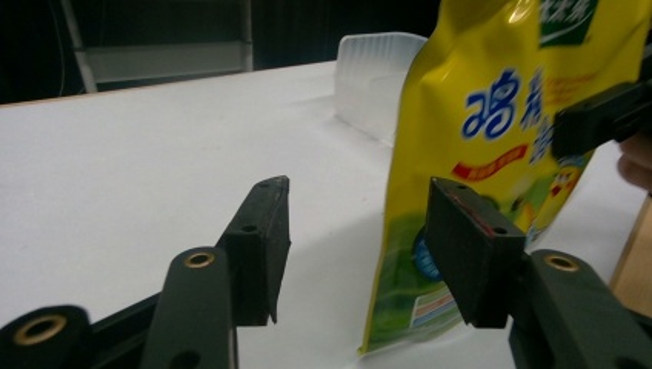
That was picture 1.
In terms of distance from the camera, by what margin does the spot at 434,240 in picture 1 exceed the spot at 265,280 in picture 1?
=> 1 inch
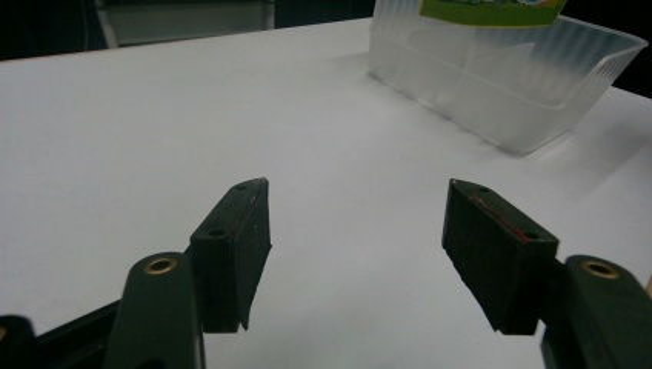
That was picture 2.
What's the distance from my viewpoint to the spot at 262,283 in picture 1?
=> 3 inches
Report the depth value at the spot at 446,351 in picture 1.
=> 9 inches
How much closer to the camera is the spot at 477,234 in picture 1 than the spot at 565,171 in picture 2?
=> 11 inches
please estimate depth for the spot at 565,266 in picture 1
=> 3 inches
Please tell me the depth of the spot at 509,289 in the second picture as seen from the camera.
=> 3 inches
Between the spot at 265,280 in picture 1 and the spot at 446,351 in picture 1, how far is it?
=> 8 inches
